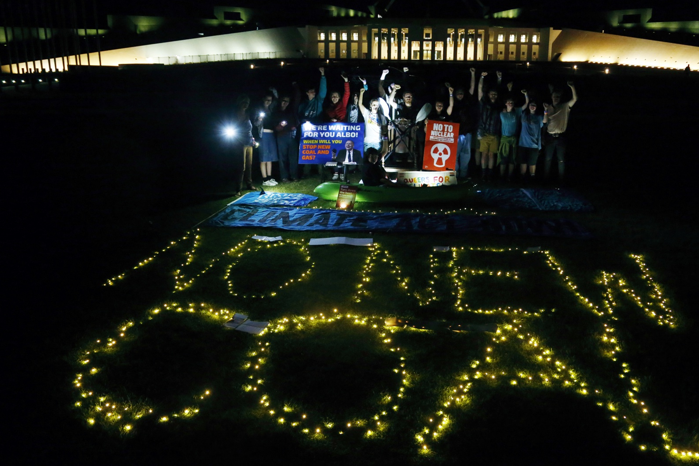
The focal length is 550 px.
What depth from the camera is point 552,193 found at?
954cm

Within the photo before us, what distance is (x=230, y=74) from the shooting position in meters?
24.5

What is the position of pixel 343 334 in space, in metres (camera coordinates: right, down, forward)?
(-0.05, 0.93, 5.07)

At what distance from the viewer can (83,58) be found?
30902 millimetres

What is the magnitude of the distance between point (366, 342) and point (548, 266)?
2.86 metres

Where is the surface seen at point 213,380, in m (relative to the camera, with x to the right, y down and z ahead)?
(-1.06, 1.16, 4.39)

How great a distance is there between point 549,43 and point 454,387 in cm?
3756

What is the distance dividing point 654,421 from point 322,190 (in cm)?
715

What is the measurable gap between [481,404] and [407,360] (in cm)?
79

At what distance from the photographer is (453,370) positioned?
14.6ft

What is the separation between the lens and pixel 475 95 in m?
10.7

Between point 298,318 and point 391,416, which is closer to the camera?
point 391,416

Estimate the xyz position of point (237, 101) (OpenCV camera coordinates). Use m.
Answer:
(-2.00, -2.34, 9.98)

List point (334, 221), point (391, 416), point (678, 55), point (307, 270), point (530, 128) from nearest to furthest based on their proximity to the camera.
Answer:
point (391, 416) → point (307, 270) → point (334, 221) → point (530, 128) → point (678, 55)

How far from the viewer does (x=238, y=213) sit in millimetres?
8670

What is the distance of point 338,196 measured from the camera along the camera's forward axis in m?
9.08

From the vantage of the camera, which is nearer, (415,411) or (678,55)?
(415,411)

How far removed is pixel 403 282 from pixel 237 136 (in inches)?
195

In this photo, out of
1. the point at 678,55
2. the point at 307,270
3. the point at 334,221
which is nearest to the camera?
the point at 307,270

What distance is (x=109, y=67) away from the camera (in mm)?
24886

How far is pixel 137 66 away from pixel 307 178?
19.4 meters

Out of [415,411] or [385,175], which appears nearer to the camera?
[415,411]

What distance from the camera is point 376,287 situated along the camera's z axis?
6.07 meters
